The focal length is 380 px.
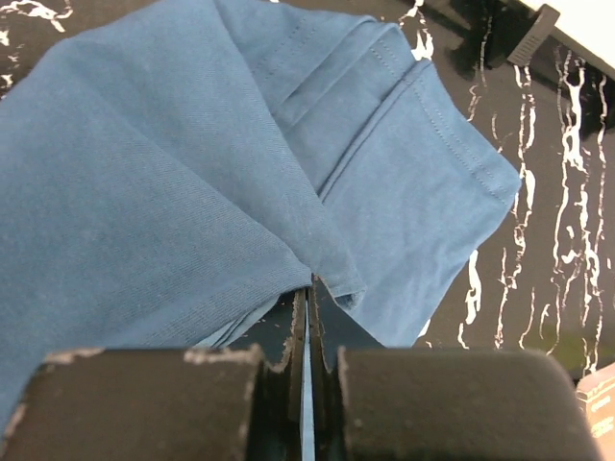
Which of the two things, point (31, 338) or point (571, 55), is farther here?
point (571, 55)

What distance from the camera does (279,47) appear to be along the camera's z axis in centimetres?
16.9

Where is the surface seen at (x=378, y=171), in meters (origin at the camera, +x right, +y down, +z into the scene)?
(0.035, -0.033, 0.196)

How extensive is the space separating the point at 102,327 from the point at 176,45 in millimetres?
105

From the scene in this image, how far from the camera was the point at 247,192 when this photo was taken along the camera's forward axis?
0.149 meters

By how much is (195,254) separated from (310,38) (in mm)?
113

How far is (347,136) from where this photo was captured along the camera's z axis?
7.40 inches

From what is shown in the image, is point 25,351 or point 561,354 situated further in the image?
point 561,354

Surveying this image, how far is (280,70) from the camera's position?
169 millimetres

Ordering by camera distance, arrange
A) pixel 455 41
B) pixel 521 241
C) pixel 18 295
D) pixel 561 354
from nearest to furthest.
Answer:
1. pixel 18 295
2. pixel 455 41
3. pixel 521 241
4. pixel 561 354

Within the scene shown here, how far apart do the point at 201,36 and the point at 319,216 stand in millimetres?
85

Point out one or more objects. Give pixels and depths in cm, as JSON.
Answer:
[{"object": "t-shirt", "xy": [144, 173], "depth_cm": 13.1}]

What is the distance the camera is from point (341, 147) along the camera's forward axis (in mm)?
187

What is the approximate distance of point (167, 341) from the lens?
0.120m

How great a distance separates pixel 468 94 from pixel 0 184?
0.234 metres

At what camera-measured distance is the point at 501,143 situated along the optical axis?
24.5 centimetres

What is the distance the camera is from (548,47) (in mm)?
257

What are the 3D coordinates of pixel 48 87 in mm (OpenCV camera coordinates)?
(-86, -48, 122)
